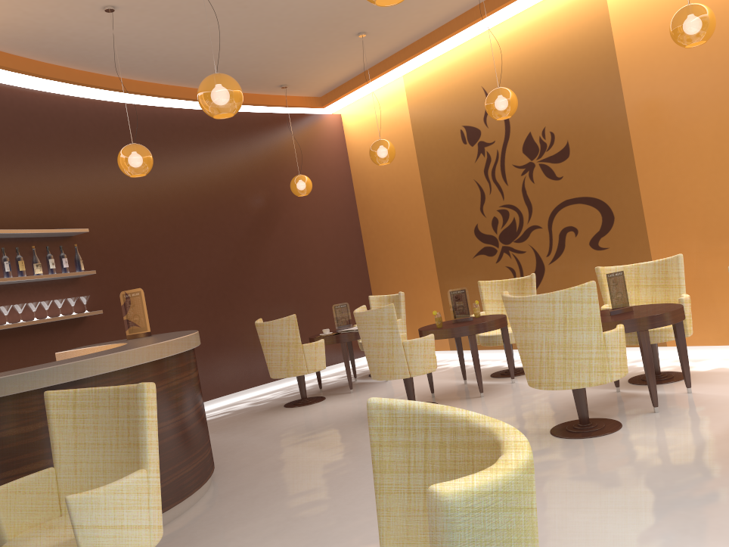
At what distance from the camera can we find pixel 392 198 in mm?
9573

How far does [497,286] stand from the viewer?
295 inches

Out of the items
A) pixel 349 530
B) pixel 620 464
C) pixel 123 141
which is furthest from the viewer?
pixel 123 141

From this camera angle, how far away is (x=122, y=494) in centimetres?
259

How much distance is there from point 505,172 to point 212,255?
3.81 metres

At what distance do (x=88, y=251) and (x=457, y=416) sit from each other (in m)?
6.80

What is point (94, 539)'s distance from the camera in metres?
2.51

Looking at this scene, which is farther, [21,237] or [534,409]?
[21,237]

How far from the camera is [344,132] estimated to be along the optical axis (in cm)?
1028

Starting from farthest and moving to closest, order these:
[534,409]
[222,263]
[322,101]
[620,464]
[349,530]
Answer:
[322,101]
[222,263]
[534,409]
[620,464]
[349,530]

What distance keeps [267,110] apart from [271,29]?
8.80 feet

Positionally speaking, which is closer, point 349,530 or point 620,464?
point 349,530

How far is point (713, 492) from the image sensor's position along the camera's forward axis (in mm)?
3159

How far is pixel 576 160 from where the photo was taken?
7089 mm

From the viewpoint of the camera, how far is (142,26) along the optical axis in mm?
6437

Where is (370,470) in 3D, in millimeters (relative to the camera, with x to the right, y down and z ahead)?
(38, 1321, 4490)

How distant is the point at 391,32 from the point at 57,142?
387 centimetres

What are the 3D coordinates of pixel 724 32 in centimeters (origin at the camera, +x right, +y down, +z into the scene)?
(311, -208, 575)

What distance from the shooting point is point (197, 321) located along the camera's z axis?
8352 millimetres

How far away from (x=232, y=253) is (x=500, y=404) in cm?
446

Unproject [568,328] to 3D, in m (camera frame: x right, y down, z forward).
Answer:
(1.29, 0.35, 4.23)

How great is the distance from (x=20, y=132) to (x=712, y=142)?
6.65 m

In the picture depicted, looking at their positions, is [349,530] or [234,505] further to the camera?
[234,505]
